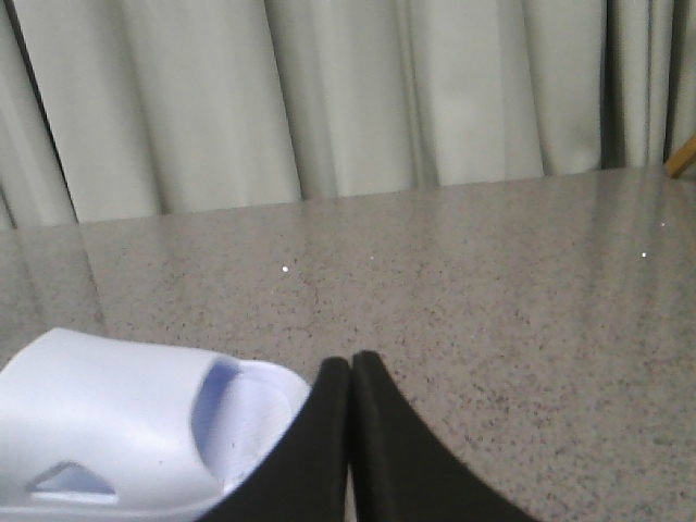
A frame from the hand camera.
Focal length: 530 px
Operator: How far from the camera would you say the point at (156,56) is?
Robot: 583 mm
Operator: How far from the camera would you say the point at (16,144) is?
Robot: 593 mm
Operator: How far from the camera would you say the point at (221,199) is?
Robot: 639 mm
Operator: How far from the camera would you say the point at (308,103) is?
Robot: 605 mm
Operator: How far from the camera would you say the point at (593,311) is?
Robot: 334 mm
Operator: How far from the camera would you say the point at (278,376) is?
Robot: 255 mm
